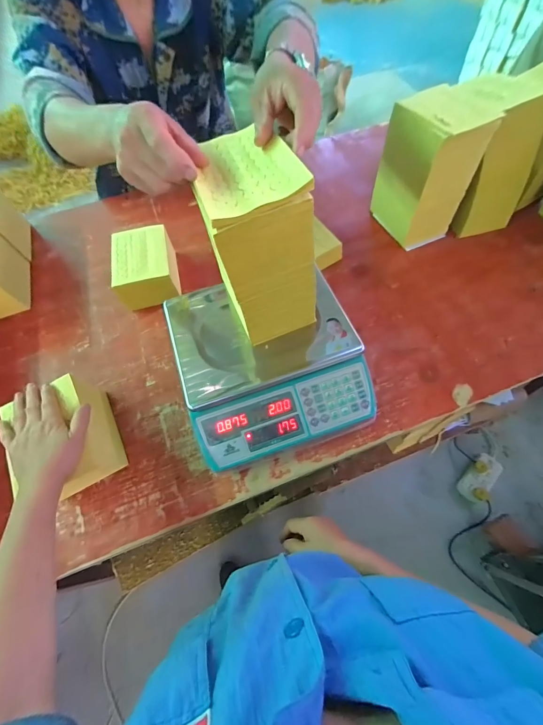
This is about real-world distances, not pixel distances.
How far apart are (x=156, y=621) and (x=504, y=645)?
1305 mm

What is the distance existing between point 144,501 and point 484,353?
67.0cm

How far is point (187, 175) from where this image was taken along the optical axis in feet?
1.078

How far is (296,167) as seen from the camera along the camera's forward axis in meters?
0.336

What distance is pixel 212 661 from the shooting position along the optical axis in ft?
0.796

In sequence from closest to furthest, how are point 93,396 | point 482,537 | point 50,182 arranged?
point 93,396 < point 482,537 < point 50,182

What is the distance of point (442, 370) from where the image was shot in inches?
23.22

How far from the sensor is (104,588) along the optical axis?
1142 millimetres

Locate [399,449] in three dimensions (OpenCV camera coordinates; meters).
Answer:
(0.419, 0.284, 1.022)

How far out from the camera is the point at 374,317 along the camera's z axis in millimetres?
646

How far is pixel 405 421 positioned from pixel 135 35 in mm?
875

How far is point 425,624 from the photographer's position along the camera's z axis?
0.799ft

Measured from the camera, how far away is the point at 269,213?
336mm

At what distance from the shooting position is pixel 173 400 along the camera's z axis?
602 mm

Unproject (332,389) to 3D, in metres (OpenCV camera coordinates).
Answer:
(0.101, 0.044, 0.517)

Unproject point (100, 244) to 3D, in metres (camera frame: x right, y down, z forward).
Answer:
(-0.440, -0.304, 0.806)

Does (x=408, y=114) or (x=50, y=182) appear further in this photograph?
(x=50, y=182)

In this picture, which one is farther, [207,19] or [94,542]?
[207,19]

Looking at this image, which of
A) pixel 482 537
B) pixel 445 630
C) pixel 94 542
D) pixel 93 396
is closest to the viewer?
pixel 445 630

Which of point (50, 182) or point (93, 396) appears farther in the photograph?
point (50, 182)

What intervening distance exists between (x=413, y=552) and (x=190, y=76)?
1.656m

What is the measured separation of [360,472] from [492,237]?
744 mm

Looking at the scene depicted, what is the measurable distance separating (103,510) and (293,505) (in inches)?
34.05
